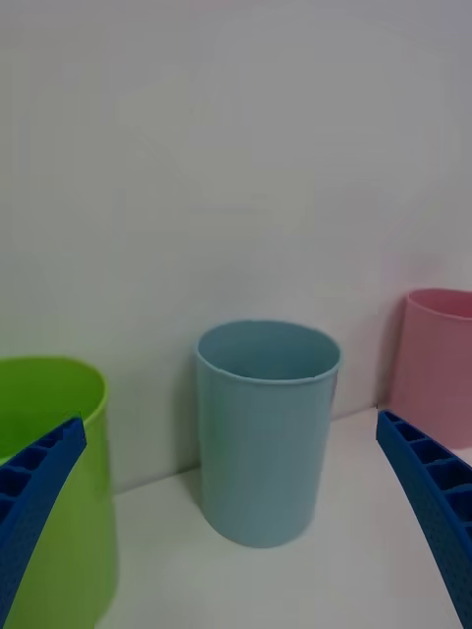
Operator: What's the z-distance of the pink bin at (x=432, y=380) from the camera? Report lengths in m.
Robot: The camera is 0.60 meters from the pink bin at (x=432, y=380).
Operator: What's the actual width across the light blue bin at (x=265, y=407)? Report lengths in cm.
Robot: 14 centimeters, roughly.
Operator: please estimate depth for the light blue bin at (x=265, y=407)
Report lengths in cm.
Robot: Somewhere near 37 centimeters.
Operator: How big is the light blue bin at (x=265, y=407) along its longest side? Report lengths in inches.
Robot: Somewhere around 11 inches.
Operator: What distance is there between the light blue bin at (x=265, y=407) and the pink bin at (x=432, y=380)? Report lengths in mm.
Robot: 355 millimeters or so.
